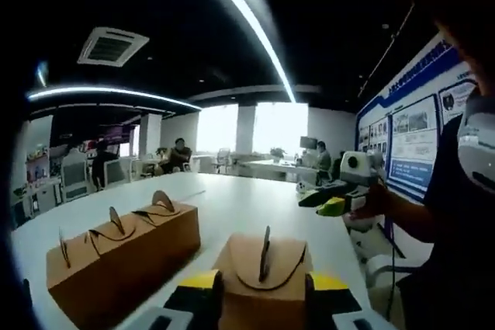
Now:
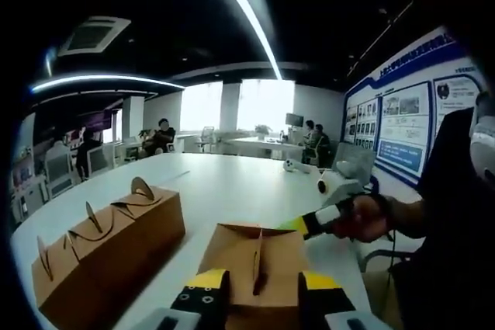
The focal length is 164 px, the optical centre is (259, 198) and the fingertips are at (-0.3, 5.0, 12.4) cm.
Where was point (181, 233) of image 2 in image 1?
[196, 245]
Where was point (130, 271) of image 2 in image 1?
[145, 273]
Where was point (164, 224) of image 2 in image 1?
[182, 235]
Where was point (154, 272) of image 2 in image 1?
[168, 277]
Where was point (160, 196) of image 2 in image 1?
[180, 209]
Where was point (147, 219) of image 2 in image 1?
[166, 228]
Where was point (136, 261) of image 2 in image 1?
[152, 264]
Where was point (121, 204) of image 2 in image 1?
[142, 213]
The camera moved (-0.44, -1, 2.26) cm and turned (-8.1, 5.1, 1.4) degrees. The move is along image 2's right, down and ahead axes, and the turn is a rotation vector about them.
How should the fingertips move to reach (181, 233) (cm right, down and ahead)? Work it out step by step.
Same point in image 1: (196, 245)
Lens distortion: small
Without the rotation = (196, 245) rotated by (8.1, -5.1, -1.4) degrees = (182, 224)
Shift in y = 224 - 233 = -9 px, too small to triangulate
Depth ≈ 26.8 cm
Right of the camera ≈ -14.2 cm
Down from the camera ≈ 6.3 cm
From the fingertips = (right, down, depth) - fingertips = (-14.2, 6.3, 26.8) - (-0.3, 5.0, 12.4) = (-13.9, 1.3, 14.4) cm
Would the fingertips close on that exact spot? no
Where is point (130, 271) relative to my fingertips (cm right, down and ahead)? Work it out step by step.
Same point in image 1: (145, 273)
Lens distortion: noticeable, but triangulation still works here
Without the rotation = (145, 273) rotated by (8.1, -5.1, -1.4) degrees = (131, 253)
Shift in y = 253 - 271 = -18 px
Pixels from centre = 253 - 198 = 55 px
Depth = (focal length · move down - pixels from centre · move ahead) / shift = (164 · (-1) - 55 · 2.26) / (-18) = (-164 - 124.3) / (-18) = -288.3 / (-18) = 16.0 cm
Right of the camera ≈ -18.2 cm
Down from the camera ≈ 10.2 cm
From the fingertips = (right, down, depth) - fingertips = (-18.2, 10.2, 16.0) - (-0.3, 5.0, 12.4) = (-17.9, 5.2, 3.6) cm
Would the fingertips close on that exact spot? no
